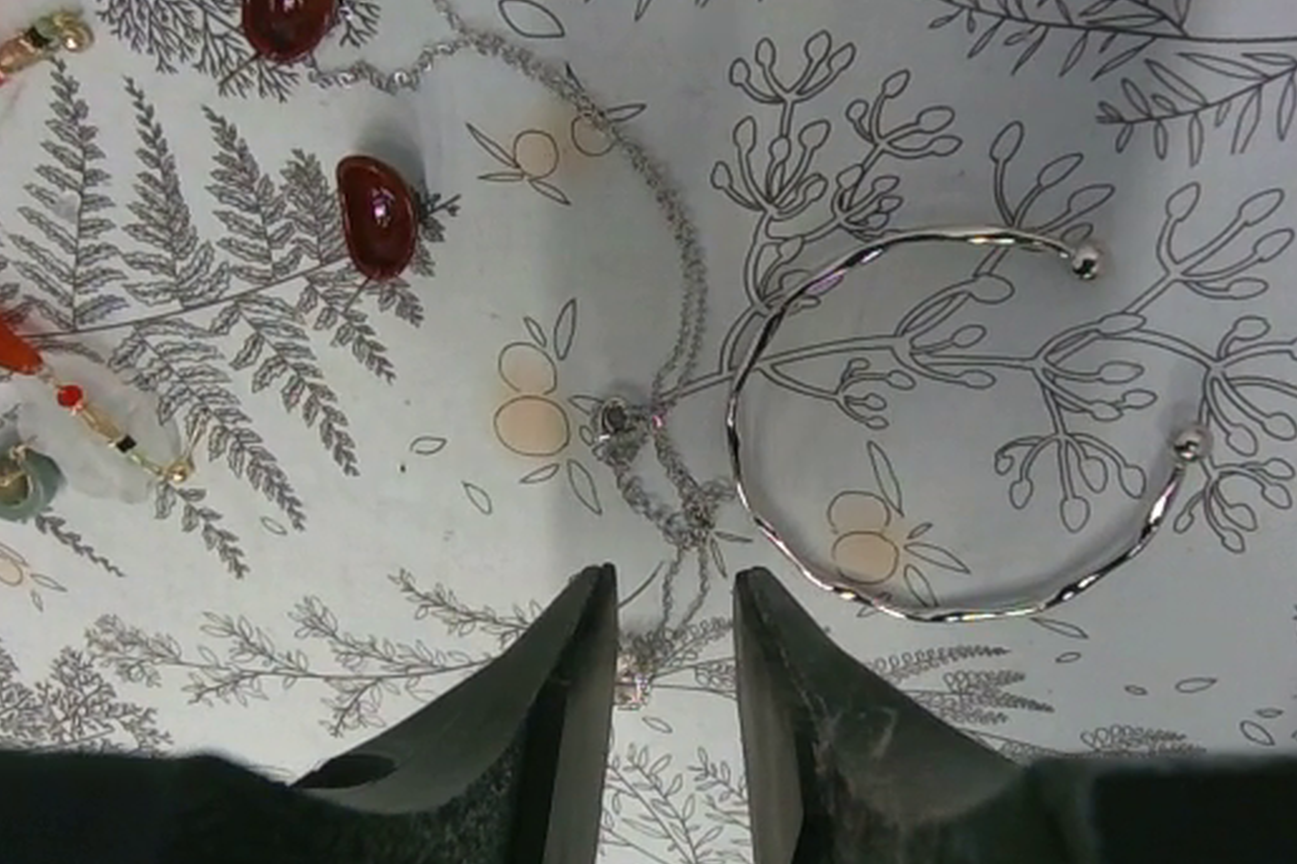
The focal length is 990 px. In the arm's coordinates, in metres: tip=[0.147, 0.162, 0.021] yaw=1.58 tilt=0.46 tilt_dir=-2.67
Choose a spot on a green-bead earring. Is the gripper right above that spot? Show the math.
Green-bead earring: pixel (16, 474)
Going straight down, the gripper lands at: (699, 535)
Offset right in the picture ≈ -0.127 m
Offset up in the picture ≈ 0.002 m
Picture right, in the arm's axes = (cos(yaw), sin(yaw)) = (cos(1.58), sin(1.58)) = (-0.009, 1.000)
Picture up, in the arm's axes = (-sin(yaw), cos(yaw)) = (-1.000, -0.009)
Move = offset right · picture right + offset up · picture up = -0.127 · (-0.009, 1.000) + 0.002 · (-1.000, -0.009) = (-0.001, -0.127) m
New position = tip + move = (0.147, 0.162) + (-0.001, -0.127) = (0.146, 0.035) m
Distance to move = √((-0.001)² + (-0.127)²) = 0.127 m
Lined up (within 0.02 m)? 0.127 ≥ 0.02, so no
